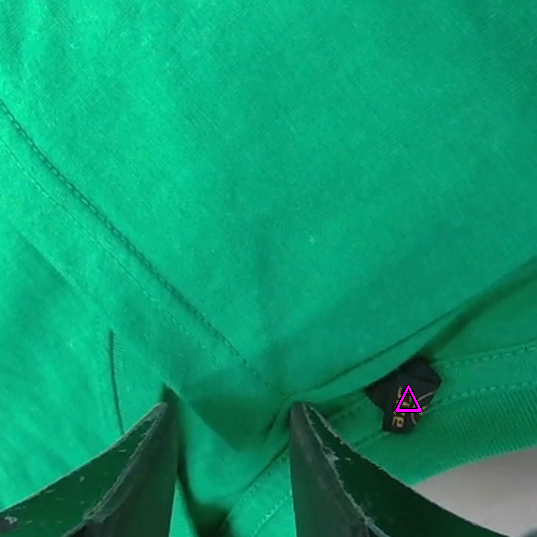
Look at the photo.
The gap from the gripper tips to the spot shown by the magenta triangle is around 45 millimeters.
